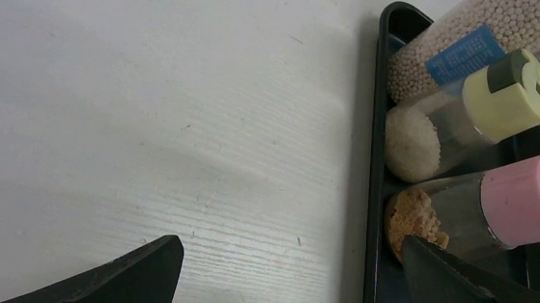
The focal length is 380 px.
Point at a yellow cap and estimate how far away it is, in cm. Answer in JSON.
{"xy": [509, 99], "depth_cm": 21.3}
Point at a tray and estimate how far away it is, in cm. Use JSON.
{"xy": [533, 264], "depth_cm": 37.0}
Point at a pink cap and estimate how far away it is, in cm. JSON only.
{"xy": [528, 196], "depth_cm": 19.7}
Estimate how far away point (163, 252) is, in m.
0.135
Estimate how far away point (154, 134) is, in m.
0.201
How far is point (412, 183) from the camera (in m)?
0.300
